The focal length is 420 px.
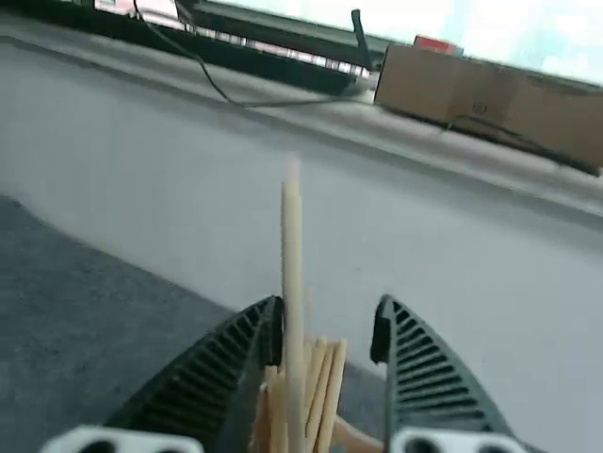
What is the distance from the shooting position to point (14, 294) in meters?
0.444

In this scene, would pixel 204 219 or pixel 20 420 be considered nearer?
pixel 20 420

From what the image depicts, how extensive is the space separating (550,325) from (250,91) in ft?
1.062

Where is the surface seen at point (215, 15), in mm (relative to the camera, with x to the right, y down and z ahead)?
(-175, -380, 769)

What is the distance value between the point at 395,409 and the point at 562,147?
27.2cm

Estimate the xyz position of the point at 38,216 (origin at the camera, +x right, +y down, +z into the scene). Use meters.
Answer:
(-0.375, -0.014, 0.584)

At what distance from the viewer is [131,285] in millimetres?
501

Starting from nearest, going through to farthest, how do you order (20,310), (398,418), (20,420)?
(398,418) < (20,420) < (20,310)

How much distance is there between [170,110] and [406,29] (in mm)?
411

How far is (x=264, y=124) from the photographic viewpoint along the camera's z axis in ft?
1.339

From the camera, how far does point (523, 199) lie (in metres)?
0.334

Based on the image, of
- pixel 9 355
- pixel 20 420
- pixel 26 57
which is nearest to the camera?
pixel 20 420

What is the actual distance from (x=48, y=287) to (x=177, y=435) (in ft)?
1.544

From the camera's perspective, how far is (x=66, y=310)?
440 mm

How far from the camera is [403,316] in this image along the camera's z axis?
116mm

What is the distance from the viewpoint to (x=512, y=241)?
0.350 meters

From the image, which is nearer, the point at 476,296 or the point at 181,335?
the point at 476,296

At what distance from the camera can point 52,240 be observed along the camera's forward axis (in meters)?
0.554

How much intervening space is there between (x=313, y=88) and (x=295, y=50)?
16.67 inches

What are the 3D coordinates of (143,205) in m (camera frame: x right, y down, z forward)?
(-0.198, -0.025, 0.501)

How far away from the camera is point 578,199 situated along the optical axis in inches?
11.75

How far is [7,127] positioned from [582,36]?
77.4cm

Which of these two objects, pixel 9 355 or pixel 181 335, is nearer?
pixel 9 355
